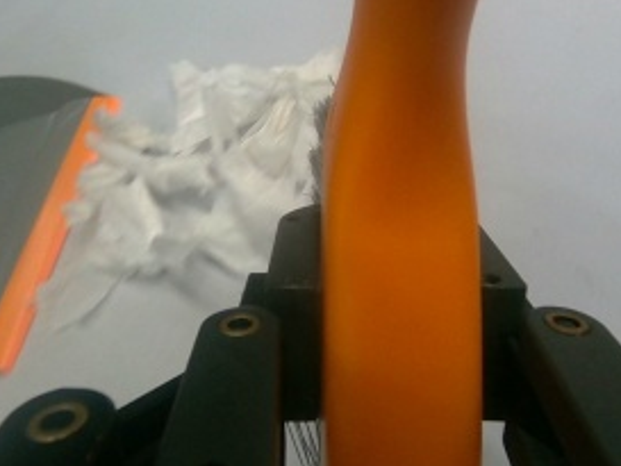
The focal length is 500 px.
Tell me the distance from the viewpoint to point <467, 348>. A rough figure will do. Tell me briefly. Looking through the camera, point <467, 348> is about 7 cm away.
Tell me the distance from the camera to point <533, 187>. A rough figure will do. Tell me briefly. The photo places point <533, 187> at a depth of 21 cm.
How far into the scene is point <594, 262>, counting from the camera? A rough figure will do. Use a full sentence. In this image, the depth of point <594, 262> is roughly 18 cm.
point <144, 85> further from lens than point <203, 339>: Yes
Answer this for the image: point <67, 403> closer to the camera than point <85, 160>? Yes
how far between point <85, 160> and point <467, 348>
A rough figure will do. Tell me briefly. Point <85, 160> and point <467, 348> are 25 cm apart.
